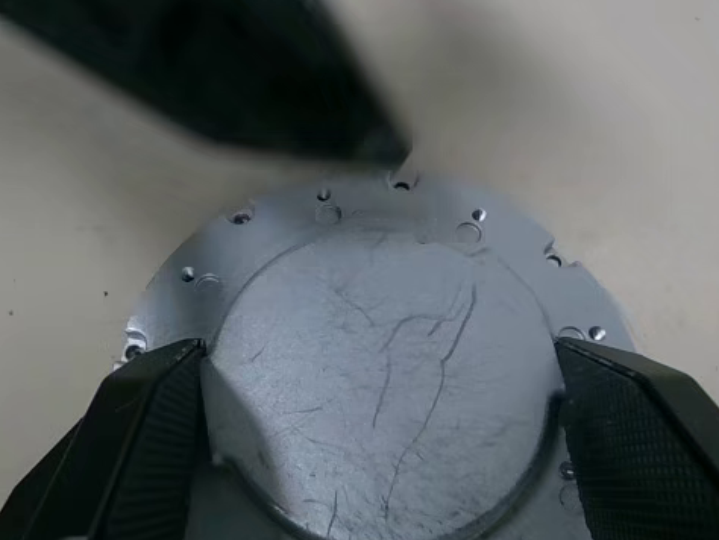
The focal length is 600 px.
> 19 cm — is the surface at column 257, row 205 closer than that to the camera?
Yes.
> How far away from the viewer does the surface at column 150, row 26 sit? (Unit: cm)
8.2 cm.
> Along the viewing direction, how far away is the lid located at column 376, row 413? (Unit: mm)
93 mm.
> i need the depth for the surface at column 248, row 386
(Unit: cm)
9.5 cm.
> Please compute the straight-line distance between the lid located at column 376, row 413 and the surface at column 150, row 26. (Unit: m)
0.065 m.
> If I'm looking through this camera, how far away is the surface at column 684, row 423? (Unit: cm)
7.0 cm.
